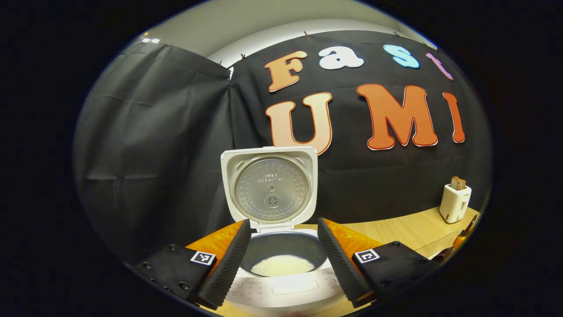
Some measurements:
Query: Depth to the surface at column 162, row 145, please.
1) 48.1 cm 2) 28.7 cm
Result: 1) 48.1 cm
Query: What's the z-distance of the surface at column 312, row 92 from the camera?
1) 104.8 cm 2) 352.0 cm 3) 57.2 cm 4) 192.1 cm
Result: 3) 57.2 cm
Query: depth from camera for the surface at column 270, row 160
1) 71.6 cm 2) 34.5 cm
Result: 2) 34.5 cm
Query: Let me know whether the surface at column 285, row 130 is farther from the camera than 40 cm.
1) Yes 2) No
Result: 1) Yes
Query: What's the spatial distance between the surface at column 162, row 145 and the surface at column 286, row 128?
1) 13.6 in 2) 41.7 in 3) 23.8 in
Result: 3) 23.8 in
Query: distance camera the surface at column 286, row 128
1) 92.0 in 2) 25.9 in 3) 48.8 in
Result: 2) 25.9 in
